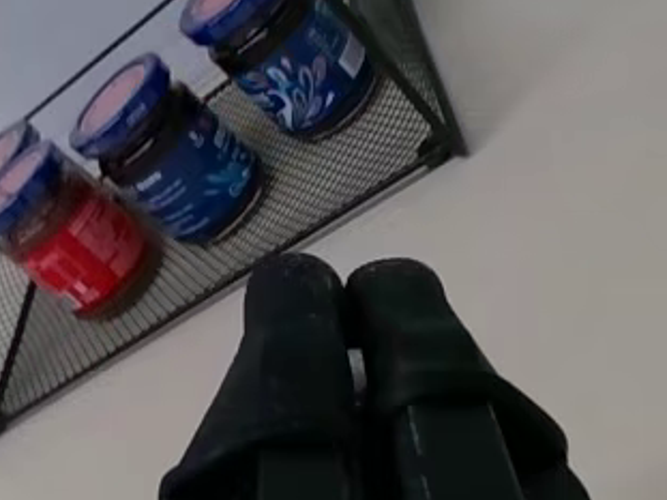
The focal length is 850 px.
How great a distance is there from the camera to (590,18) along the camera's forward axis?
0.34 metres

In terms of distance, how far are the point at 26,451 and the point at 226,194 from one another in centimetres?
16.3

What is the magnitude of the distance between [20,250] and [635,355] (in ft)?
0.94

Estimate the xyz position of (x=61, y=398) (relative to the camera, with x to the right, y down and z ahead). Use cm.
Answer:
(-13.8, 7.6, 42.2)

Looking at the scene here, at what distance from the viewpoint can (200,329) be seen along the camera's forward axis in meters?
0.38

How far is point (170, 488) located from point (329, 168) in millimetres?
330

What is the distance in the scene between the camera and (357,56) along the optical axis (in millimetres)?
395

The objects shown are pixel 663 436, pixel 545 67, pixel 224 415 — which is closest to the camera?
pixel 224 415

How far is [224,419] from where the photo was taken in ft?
0.22

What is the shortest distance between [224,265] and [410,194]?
104 millimetres

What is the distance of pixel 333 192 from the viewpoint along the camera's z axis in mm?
371

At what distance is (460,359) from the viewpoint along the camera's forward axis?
7.4 centimetres

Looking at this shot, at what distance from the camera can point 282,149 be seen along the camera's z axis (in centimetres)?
43.5

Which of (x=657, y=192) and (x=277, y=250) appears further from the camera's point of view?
(x=277, y=250)

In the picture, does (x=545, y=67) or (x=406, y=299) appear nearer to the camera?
(x=406, y=299)

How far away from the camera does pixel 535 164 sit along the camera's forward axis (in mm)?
309

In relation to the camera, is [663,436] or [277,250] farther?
[277,250]

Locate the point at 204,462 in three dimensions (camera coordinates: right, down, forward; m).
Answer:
(-0.010, 0.016, 0.064)

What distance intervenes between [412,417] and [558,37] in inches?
12.02

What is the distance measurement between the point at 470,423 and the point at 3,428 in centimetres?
42.5

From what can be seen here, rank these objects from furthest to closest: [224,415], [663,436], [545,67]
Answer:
1. [545,67]
2. [663,436]
3. [224,415]

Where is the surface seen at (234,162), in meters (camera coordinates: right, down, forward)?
(-0.047, -0.042, 0.402)

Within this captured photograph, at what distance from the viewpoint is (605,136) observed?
0.970ft
